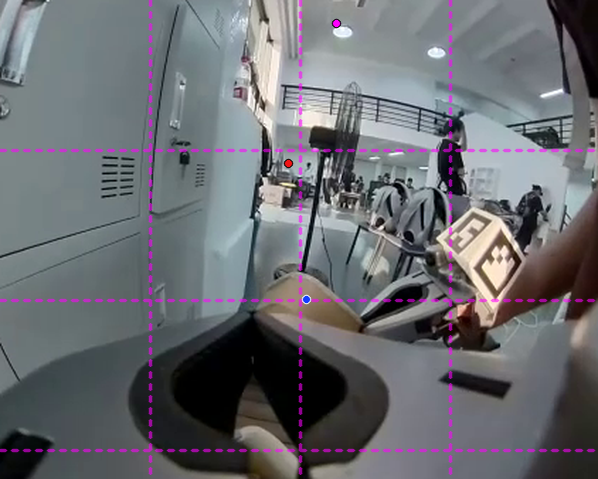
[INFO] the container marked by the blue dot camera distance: 0.24 m
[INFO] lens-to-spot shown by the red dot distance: 5.07 m
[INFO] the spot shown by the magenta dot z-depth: 3.60 m
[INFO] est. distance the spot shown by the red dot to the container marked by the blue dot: 5.21 m
